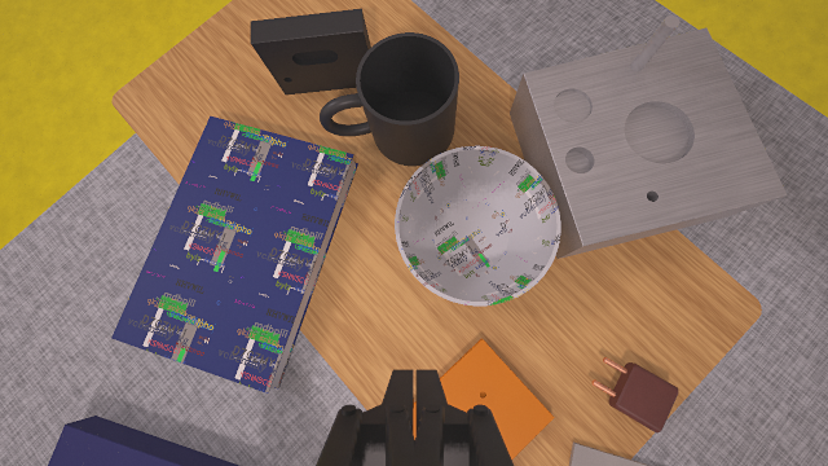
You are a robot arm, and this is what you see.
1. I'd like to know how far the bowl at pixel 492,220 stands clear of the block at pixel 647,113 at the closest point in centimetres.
0.6
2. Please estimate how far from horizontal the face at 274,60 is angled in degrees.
90
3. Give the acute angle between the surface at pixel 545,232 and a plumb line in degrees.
20
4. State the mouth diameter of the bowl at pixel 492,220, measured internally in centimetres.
11.2
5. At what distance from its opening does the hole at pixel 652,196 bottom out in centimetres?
1.0
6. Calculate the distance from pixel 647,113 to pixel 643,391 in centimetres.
20.4
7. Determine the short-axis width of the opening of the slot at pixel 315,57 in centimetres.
1.6
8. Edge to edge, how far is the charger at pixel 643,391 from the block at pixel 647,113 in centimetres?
8.1
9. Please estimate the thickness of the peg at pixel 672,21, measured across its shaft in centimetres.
0.9
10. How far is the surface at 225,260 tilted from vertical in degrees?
90
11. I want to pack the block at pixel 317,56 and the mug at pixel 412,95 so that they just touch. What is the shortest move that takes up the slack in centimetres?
1.8
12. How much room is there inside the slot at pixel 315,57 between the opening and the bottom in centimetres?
0.5
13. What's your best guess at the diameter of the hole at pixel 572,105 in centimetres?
2.8
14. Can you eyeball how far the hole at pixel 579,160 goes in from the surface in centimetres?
0.9
